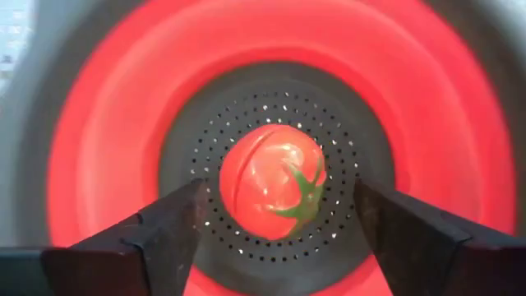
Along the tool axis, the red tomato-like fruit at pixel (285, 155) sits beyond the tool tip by 0.036 m.
